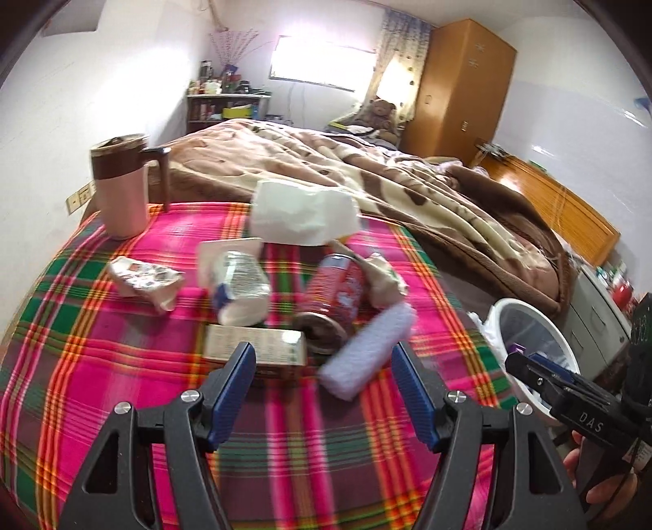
Question: What gripper opening do I need for the red can at (327,310)?
(A) 1.0 inches (B) 1.9 inches (C) 0.5 inches
Answer: B

Question: depth from camera for the trash bin
(A) 14.5 inches (B) 21.6 inches
Answer: A

Question: From the image, estimate how long the red can at (327,310) really is.
(A) 8.1 inches (B) 3.8 inches (C) 17.3 inches (D) 1.8 inches
Answer: B

Question: Of the two, the brown blanket at (469,221) and the plaid blanket at (304,459), which is closest to the camera?
(A) the brown blanket (B) the plaid blanket
Answer: B

